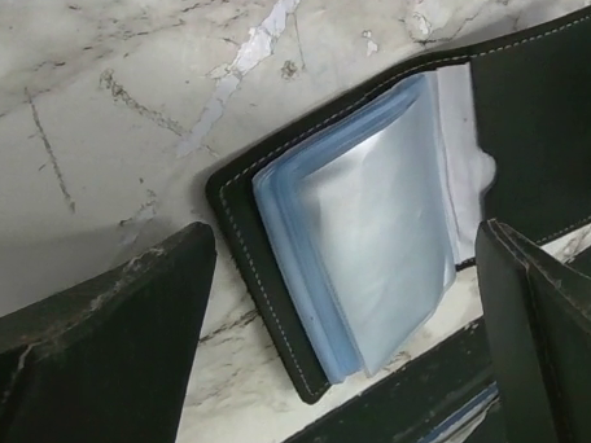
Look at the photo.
Report the distance the card holder seen at [539, 69] lies ahead of the fingertips along the gripper's heading.
(1) 12.2 centimeters (2) 7.2 centimeters (3) 20.8 centimeters (4) 35.2 centimeters
Answer:
(2) 7.2 centimeters
How far does the card holder seen at [539, 69] sit to either side of the jaws?
(1) left: 6.7 centimeters (2) right: 6.7 centimeters
Answer:
(2) right: 6.7 centimeters
